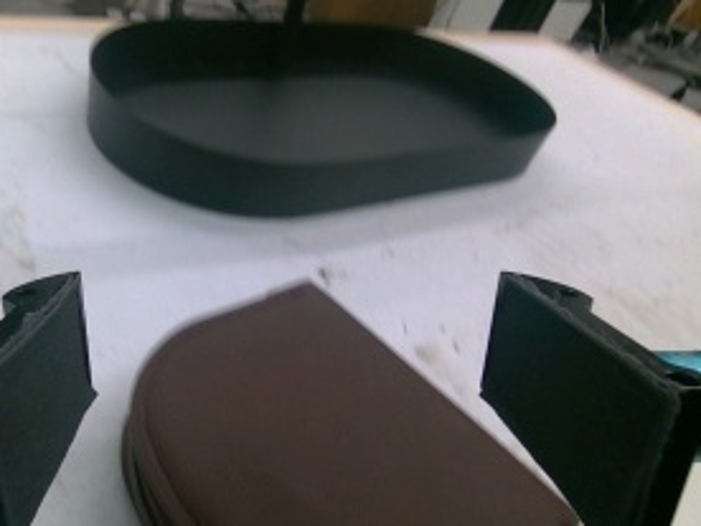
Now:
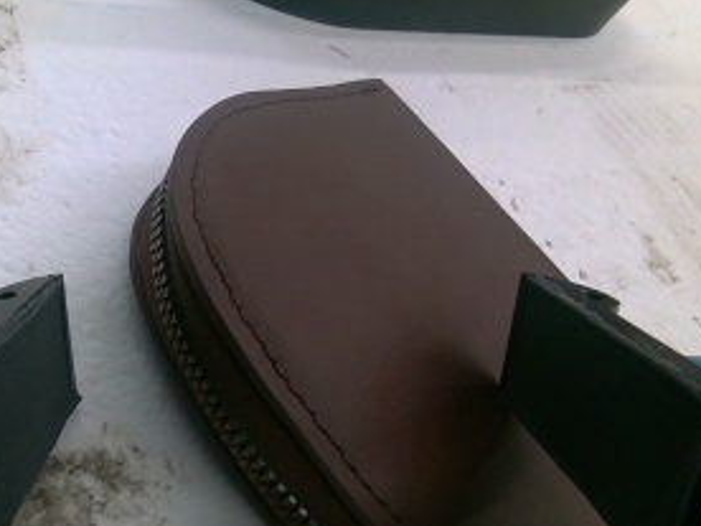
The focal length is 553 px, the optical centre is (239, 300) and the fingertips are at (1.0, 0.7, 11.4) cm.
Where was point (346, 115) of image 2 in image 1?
[279, 319]
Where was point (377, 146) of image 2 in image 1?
[314, 336]
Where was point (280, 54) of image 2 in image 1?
[243, 255]
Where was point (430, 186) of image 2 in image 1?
[360, 362]
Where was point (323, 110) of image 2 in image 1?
[259, 319]
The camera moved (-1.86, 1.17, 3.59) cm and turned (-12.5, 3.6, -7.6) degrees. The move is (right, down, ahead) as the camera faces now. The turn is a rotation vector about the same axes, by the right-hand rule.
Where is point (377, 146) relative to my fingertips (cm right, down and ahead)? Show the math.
In image 1: (314, 336)
Lens distortion: small
Corrected for the turn = (314, 336) rotated by (12.5, -3.6, 7.6) degrees = (282, 222)
Parallax in x = 282 - 377 = -95 px
Pixels from centre = 282 - 239 = 43 px
Depth = (focal length * move right - pixels from centre * move ahead) / parallax = (553 * (-1.86) - 43 * 3.59) / (-95) = (-1028.58 - 154.37) / (-95) = -1182.95 / (-95) = 12.5 cm
Right of the camera = (x - centre x) * depth / focal length = (377 - 239) * 12.5 / 553 = 3.1 cm
Down from the camera = (y - centre y) * depth / focal length = (146 - 300) * 12.5 / 553 = -3.5 cm
From the fingertips = (right, down, depth) - fingertips = (3.1, -3.5, 12.5) - (1.0, 0.7, 11.4) = (2.1, -4.2, 1.1) cm
Would closing now pinch that exact spot? no
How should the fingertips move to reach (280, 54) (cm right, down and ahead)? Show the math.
In image 1: (243, 255)
Lens distortion: small
Corrected for the turn = (243, 255) rotated by (12.5, -3.6, 7.6) degrees = (222, 128)
Parallax in y = 128 - 54 = 74 px
Pixels from centre = 128 - 300 = -172 px
Depth = (focal length * move down - pixels from centre * move ahead) / parallax = (553 * 1.17 - (-172) * 3.59) / 74 = (647.01 - (-617.48)) / 74 = 1264.49 / 74 = 17.1 cm
Right of the camera = (x - centre x) * depth / focal length = (280 - 239) * 17.1 / 553 = 1.3 cm
Down from the camera = (y - centre y) * depth / focal length = (54 - 300) * 17.1 / 553 = -7.6 cm
From the fingertips = (right, down, depth) - fingertips = (1.3, -7.6, 17.1) - (1.0, 0.7, 11.4) = (0.3, -8.3, 5.7) cm
Would closing now pinch that exact spot? no
